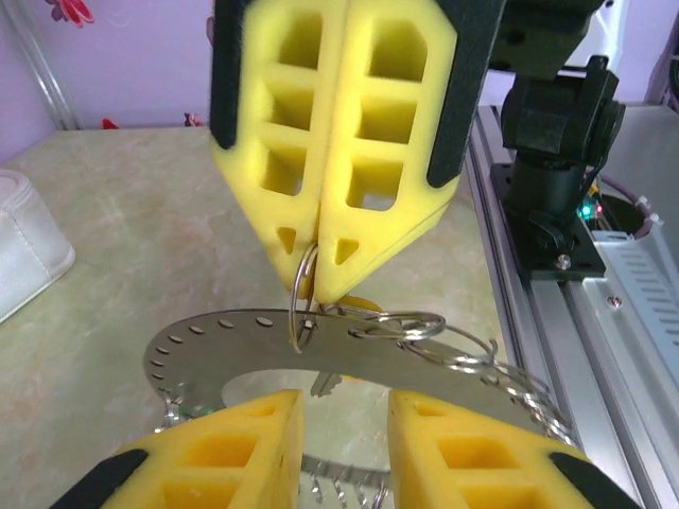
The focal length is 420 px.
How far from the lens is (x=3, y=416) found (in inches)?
11.57

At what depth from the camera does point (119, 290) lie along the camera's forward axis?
15.39 inches

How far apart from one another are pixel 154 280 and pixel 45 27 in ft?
1.934

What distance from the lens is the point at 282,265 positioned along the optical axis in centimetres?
8.9

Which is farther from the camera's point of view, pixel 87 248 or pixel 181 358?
pixel 87 248

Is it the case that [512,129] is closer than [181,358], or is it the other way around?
[181,358]

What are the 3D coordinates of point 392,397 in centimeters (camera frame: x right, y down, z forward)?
(1.1, 3.0, 8.7)

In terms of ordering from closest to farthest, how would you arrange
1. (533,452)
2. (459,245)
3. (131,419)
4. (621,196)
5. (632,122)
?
(533,452) < (131,419) < (459,245) < (621,196) < (632,122)

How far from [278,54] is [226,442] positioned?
0.073 metres

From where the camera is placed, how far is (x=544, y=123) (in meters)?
0.333

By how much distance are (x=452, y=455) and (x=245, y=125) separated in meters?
0.072

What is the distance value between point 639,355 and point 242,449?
0.318 m

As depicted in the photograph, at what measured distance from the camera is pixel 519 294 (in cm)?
34.7

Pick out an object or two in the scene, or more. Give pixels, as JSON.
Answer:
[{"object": "keyring", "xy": [301, 315]}]

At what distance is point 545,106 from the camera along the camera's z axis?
1.073 ft

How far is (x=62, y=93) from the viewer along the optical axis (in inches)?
29.76

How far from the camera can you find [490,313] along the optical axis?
332mm

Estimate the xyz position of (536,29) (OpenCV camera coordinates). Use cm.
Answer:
(5.0, -5.7, 10.4)
